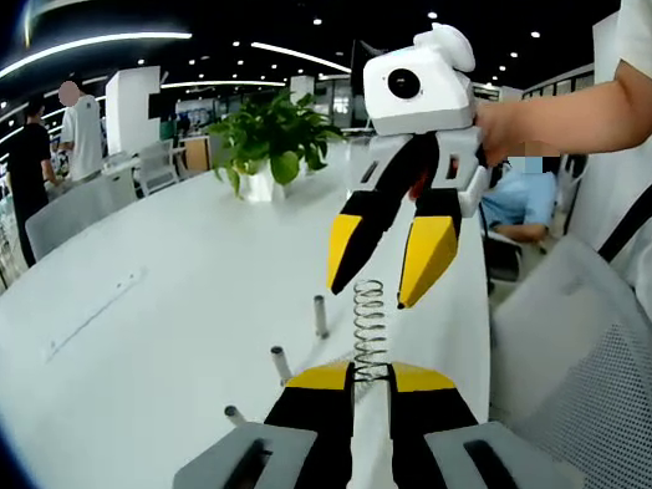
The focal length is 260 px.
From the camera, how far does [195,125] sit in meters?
5.151

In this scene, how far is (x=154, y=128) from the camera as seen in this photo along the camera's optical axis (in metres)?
3.076

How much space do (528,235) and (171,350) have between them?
1.104 metres

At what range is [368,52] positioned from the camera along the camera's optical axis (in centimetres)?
150.4

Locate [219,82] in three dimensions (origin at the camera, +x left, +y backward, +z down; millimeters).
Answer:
(2734, -5174, -3882)

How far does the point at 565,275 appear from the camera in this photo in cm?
19.3

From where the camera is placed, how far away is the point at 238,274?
1.379 feet

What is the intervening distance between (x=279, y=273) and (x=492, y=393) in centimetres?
35.2

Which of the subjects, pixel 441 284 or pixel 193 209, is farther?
pixel 193 209

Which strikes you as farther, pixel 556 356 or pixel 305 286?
pixel 305 286

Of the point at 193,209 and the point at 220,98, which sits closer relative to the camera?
the point at 193,209

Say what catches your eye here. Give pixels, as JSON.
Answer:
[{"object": "spring", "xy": [368, 325]}, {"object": "grey mesh chair", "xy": [590, 371]}]

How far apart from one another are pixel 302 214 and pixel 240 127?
28.5 centimetres

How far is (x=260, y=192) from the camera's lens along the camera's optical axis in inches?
27.86

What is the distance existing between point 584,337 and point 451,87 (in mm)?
245

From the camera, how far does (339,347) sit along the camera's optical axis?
0.931 ft

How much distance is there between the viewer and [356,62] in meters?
1.465

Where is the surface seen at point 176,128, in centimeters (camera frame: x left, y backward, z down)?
(234.4, -327.1, -173.4)
